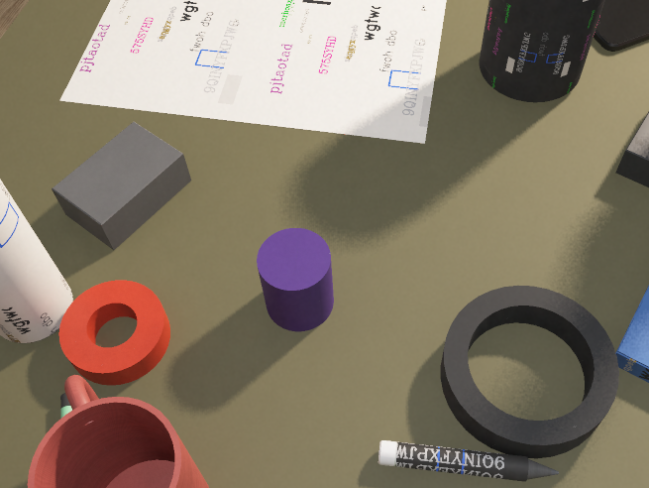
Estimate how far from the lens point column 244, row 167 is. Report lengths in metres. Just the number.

0.584

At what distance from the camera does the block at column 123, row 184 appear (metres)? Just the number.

0.538

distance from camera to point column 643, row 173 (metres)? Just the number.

0.549

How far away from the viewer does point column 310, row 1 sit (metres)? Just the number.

0.685

